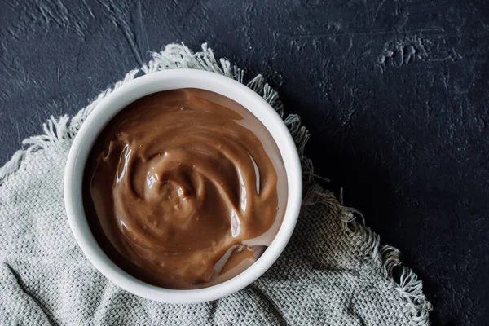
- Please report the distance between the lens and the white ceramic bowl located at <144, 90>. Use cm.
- Somewhere near 46.5 cm.
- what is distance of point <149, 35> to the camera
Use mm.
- Depth: 531 mm.
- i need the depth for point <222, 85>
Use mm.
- Its depth is about 464 mm.
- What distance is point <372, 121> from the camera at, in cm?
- Close to 53.2 cm.
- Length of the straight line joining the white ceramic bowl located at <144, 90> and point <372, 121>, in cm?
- I'd say 13.7 cm.
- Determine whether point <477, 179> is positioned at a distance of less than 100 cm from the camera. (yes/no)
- yes
